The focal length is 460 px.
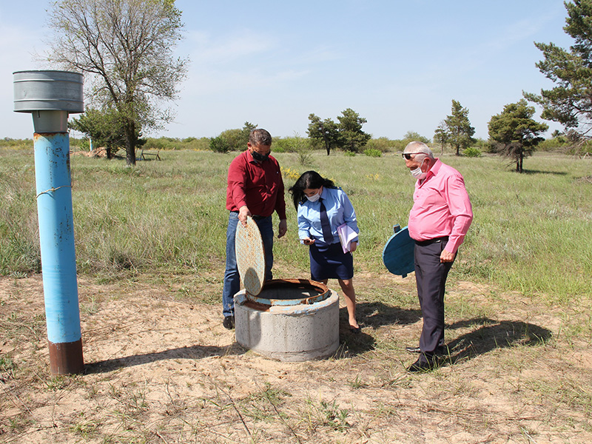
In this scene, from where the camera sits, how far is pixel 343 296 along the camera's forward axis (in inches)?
232

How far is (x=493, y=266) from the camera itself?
6.66 meters

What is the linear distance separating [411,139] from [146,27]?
53.7 metres

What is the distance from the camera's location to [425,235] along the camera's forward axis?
3662mm

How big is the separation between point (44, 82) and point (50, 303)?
1553mm

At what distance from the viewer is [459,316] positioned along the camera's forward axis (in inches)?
202

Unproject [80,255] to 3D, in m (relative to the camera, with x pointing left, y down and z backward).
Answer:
(3.03, 0.47, -6.43)

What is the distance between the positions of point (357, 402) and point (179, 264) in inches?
166

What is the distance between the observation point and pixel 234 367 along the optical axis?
3.75 metres

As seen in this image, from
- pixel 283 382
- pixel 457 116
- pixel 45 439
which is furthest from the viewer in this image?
pixel 457 116

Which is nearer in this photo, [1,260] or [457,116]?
[1,260]

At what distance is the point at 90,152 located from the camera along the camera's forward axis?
32.9 meters

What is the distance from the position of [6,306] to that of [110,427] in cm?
275

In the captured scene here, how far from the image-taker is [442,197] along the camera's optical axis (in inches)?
141

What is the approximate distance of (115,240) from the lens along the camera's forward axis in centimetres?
665

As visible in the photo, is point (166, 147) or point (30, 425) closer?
point (30, 425)

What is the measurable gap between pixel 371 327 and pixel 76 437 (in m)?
2.98

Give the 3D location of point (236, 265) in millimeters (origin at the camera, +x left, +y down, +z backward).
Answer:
(586, 426, -4504)

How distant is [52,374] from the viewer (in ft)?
11.2

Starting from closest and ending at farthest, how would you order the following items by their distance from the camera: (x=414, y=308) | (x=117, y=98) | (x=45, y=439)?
1. (x=45, y=439)
2. (x=414, y=308)
3. (x=117, y=98)

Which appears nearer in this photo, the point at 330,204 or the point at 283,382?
the point at 283,382

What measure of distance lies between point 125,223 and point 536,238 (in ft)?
21.6

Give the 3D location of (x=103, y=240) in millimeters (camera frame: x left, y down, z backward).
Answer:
(2702, 265, -6445)
